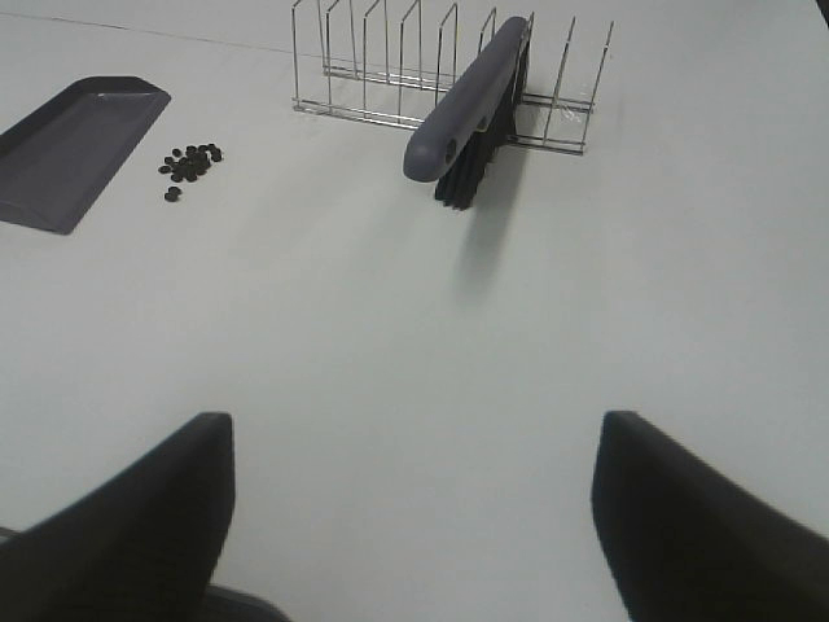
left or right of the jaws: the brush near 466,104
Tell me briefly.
My answer: right.
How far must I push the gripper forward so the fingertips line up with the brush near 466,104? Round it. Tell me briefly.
37cm in the pointing direction.
